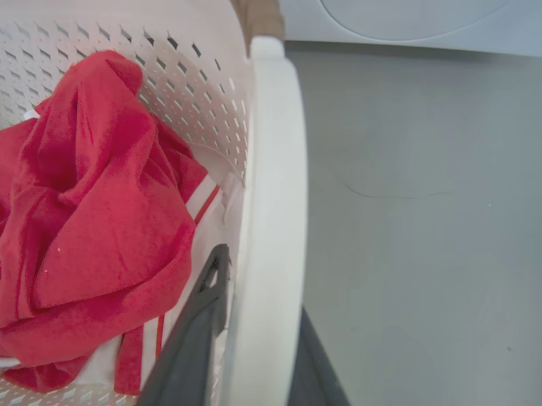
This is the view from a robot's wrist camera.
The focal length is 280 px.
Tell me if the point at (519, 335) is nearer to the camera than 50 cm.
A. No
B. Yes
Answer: B. Yes
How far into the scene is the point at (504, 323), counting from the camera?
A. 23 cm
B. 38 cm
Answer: A. 23 cm
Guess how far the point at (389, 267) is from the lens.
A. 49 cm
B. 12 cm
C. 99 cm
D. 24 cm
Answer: D. 24 cm
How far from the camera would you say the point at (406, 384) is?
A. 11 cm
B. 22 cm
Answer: B. 22 cm
